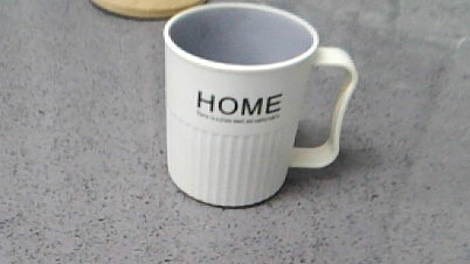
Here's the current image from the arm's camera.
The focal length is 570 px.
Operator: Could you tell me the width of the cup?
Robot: around 104 millimeters
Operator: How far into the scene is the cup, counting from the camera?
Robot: around 285 millimeters
